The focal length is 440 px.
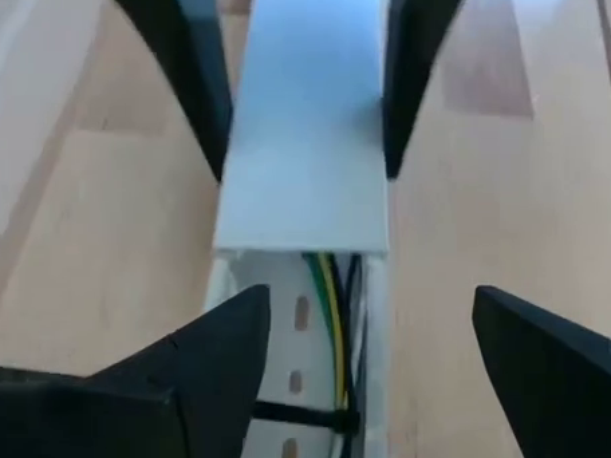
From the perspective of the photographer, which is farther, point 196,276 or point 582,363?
point 196,276

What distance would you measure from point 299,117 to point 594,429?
0.389 ft

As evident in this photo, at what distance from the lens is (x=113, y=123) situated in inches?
8.64

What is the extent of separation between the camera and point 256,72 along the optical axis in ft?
0.512

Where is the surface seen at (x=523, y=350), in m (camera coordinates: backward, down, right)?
(-0.081, 0.023, 0.042)

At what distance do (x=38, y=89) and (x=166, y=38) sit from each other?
0.477ft

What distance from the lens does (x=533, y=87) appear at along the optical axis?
230 millimetres

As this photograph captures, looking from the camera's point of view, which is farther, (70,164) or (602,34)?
(602,34)

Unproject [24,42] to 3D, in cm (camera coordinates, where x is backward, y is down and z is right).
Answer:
(-24.5, -10.2, -15.3)

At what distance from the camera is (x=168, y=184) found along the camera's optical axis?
8.02 inches

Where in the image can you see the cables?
[338,316]

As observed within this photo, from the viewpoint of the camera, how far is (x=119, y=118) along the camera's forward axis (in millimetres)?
221

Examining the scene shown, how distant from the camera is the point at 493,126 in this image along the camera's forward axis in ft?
0.714

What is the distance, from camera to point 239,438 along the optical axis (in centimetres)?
8.6

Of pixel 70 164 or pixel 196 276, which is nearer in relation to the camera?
pixel 196 276

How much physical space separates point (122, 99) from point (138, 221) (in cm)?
7.3

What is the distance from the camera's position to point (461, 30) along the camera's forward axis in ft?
0.822

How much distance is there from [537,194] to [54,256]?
0.716 ft
